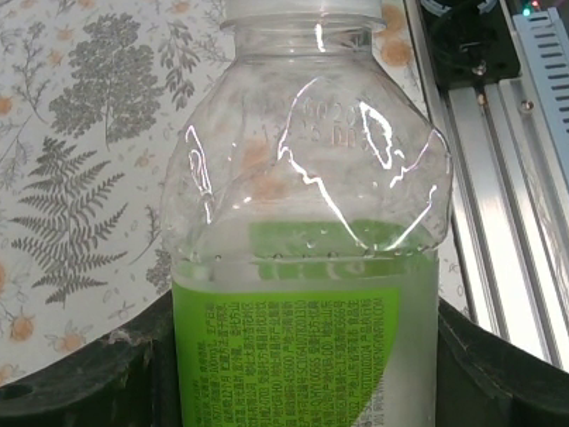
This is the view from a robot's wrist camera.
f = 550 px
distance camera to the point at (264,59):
0.102 m
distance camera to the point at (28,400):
0.071 m
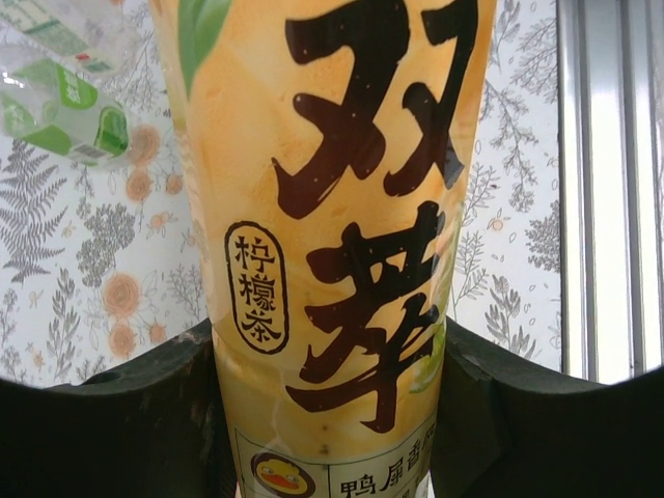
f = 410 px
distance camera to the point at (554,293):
0.299 m
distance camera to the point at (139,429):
0.062 m
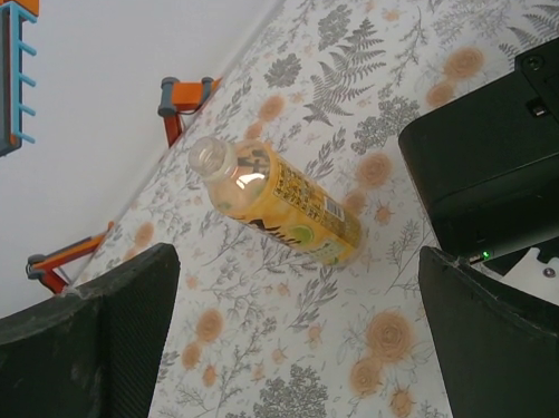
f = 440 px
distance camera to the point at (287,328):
0.461 m
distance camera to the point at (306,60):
0.591 m
